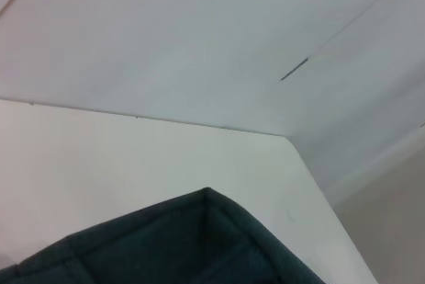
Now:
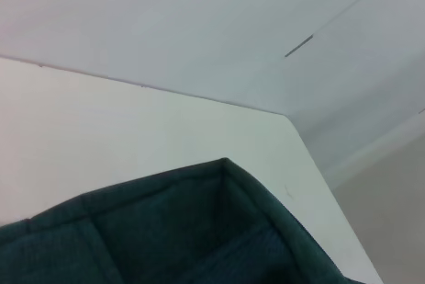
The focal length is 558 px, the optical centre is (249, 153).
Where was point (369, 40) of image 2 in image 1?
[365, 60]
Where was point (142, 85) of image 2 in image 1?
[136, 115]
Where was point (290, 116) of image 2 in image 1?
[288, 136]
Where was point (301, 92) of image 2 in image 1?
[298, 113]
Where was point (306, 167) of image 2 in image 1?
[306, 188]
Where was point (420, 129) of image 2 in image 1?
[421, 142]
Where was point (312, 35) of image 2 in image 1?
[306, 58]
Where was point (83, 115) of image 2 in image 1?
[76, 149]
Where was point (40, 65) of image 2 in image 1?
[31, 101]
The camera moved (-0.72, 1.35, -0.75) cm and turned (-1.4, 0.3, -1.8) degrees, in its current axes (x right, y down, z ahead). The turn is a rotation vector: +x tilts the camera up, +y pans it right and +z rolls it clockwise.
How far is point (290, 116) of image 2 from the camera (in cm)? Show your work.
In image 1: (288, 136)
Lens distortion: small
Without the rotation = (288, 136) rotated by (1.4, -0.3, 1.8) degrees = (286, 124)
Disparity in y = 124 − 116 = 8 px, too small to triangulate
Estimated depth ≈ 90.1 cm
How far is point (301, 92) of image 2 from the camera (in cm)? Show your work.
In image 1: (298, 113)
Lens distortion: small
Without the rotation = (298, 113) rotated by (1.4, -0.3, 1.8) degrees = (297, 101)
Disparity in y = 101 − 92 = 9 px, too small to triangulate
Estimated depth ≈ 82.1 cm
